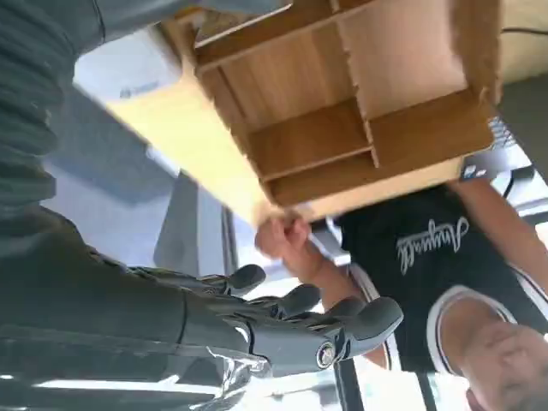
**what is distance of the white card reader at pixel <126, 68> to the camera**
Approx. 31.7cm

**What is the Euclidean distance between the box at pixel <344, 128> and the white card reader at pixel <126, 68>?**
Approx. 18.8cm

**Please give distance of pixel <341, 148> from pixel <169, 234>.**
Approx. 128.0cm

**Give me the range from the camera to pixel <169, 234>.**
Approx. 148.6cm

